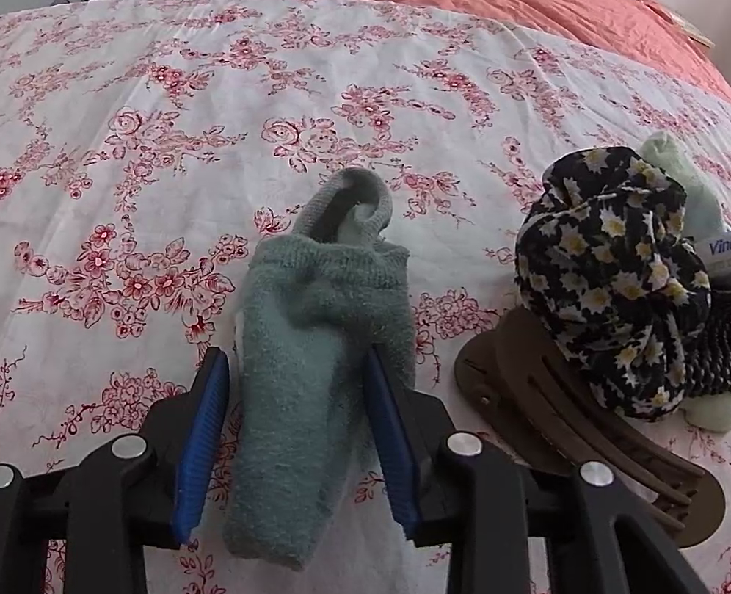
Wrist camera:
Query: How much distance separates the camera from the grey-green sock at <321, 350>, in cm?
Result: Depth: 11.9 centimeters.
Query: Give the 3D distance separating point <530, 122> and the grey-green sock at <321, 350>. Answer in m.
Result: approx 0.188 meters
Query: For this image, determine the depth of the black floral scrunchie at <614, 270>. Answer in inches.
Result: Maybe 4.3 inches.
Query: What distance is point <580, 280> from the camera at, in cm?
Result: I'd estimate 11.5 centimeters.
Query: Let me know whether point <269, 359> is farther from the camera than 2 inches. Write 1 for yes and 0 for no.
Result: 1
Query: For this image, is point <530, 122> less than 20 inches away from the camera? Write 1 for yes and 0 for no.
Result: 1
